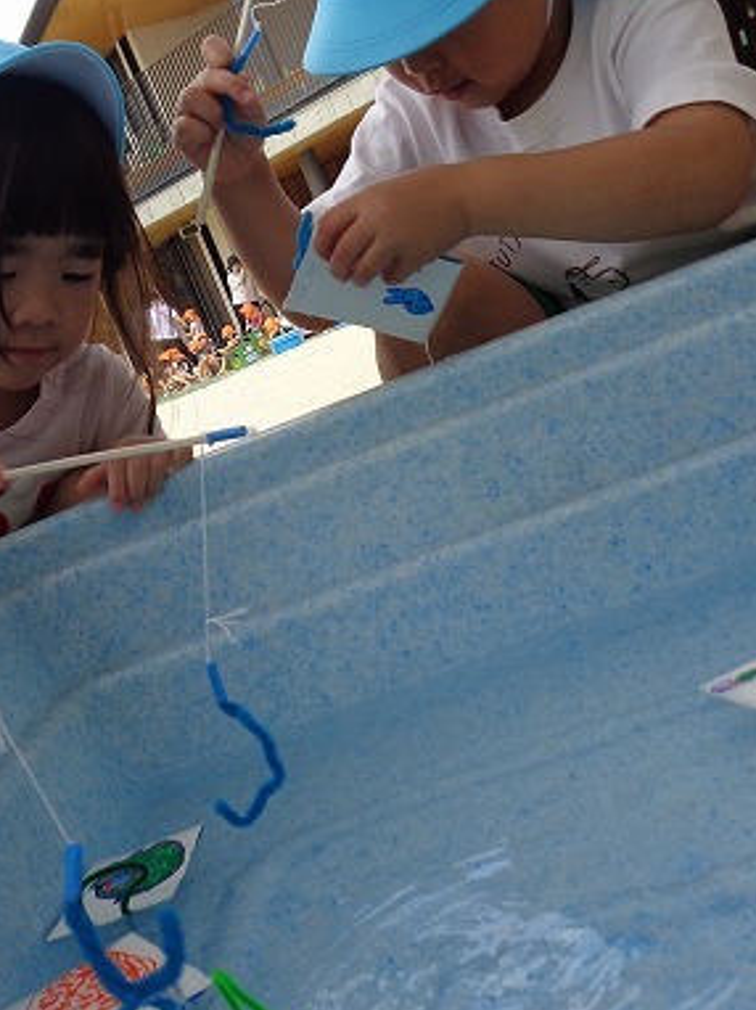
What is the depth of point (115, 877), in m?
0.992
